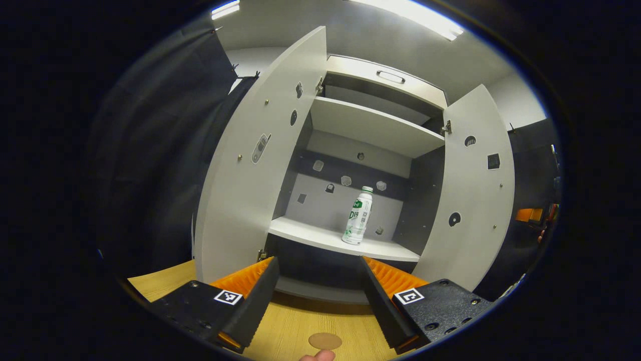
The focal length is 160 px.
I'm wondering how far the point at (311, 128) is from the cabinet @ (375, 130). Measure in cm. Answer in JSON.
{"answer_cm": 27.4}

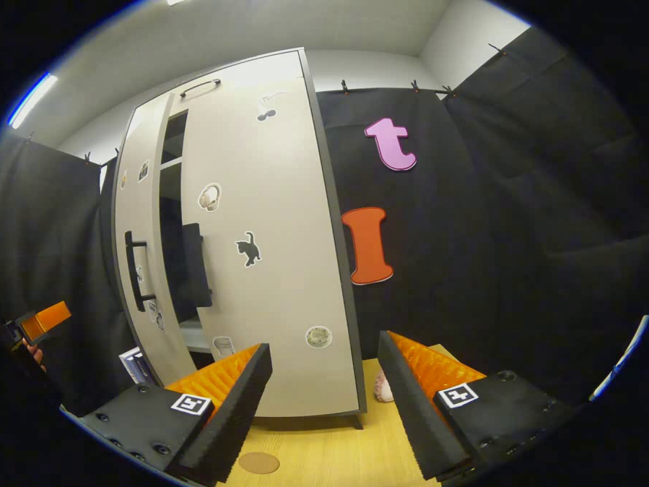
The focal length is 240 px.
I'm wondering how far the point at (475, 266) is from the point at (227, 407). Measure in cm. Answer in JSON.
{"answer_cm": 100.9}

